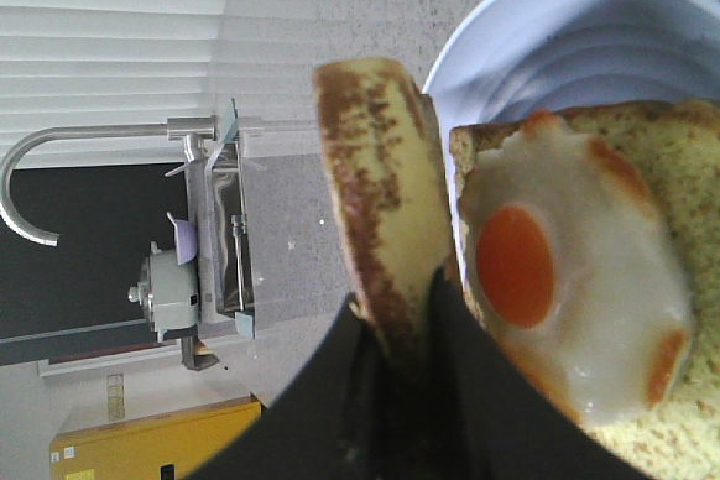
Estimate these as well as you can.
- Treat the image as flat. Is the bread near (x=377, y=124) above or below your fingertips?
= above
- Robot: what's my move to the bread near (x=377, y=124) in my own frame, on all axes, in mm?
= left by 6, then up by 40, then forward by 5
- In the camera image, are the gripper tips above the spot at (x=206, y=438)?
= yes
